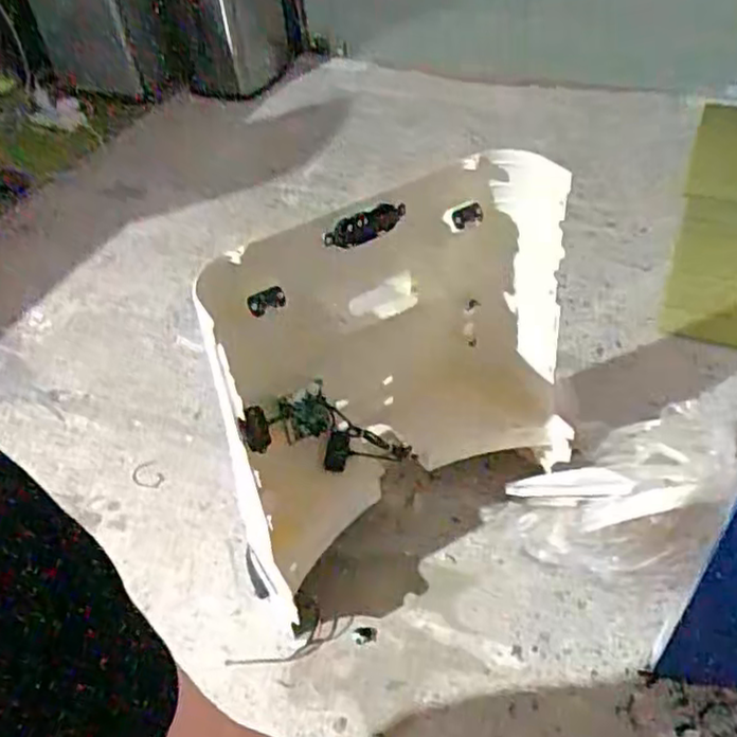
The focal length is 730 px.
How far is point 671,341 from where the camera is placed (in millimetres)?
1282

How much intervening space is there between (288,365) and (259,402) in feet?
0.23

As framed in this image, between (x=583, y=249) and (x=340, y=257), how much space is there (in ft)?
2.83

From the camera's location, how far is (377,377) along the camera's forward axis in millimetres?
940

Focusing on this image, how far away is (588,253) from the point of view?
148.7cm

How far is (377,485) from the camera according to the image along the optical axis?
1.01 metres

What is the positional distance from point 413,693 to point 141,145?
1.25m

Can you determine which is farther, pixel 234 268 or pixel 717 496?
pixel 234 268

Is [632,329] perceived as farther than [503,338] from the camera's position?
Yes

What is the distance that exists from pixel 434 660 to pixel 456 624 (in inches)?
2.28

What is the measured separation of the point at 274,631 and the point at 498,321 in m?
0.53

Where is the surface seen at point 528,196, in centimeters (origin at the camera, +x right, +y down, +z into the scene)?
(18.3, -19.6, 83.5)

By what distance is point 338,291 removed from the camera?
2.634 feet

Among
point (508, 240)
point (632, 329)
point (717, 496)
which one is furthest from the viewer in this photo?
point (632, 329)

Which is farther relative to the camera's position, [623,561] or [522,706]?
[522,706]

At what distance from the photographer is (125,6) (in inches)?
54.12

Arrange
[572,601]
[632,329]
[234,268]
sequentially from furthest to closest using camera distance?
[632,329] > [572,601] > [234,268]

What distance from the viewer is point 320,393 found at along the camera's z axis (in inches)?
36.54

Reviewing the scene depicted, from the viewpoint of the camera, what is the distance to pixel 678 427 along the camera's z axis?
98.4 cm

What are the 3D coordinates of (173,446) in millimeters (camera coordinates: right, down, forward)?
(-340, 135, 1274)

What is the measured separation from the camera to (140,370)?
4.403 feet

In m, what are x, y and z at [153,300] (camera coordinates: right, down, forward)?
(-0.439, -0.139, 1.493)

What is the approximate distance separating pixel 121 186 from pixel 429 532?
0.97 metres
